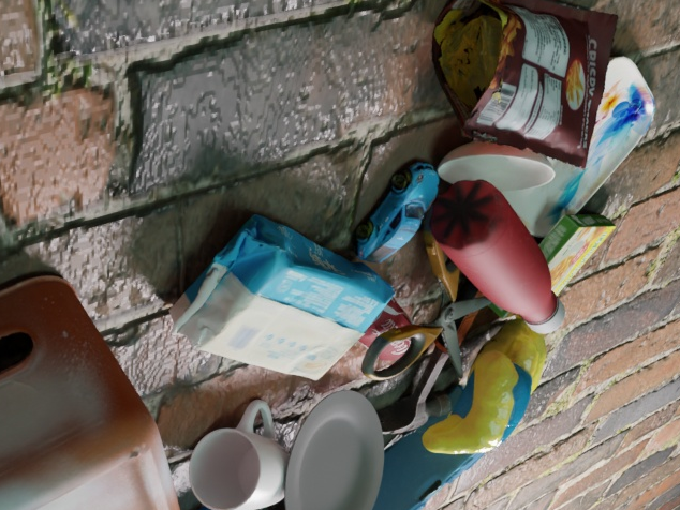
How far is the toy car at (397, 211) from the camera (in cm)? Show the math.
Edges: (431, 164), (364, 261)
Actual size parallel to the image plane ~ 10.5 cm
Apparent size = sqrt((431 - 364)**2 + (261 - 164)**2) = 118 px
Focal length ~ 980 px
Distance from the camera = focal length * actual size / apparent size = 980 * 10.5 / 118 = 87.2 cm
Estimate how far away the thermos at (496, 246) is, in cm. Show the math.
Edges: (447, 187), (550, 331)
Actual size parallel to the image plane ~ 17.4 cm
Apparent size = sqrt((550 - 447)**2 + (331 - 187)**2) = 177 px
Distance from the camera = focal length * actual size / apparent size = 980 * 17.4 / 177 = 96.3 cm
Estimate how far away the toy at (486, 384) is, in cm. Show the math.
Edges: (525, 323), (436, 453)
Actual size parallel to the image plane ~ 18.3 cm
Apparent size = sqrt((525 - 436)**2 + (453 - 323)**2) = 158 px
Distance from the camera = focal length * actual size / apparent size = 980 * 18.3 / 158 = 113.5 cm
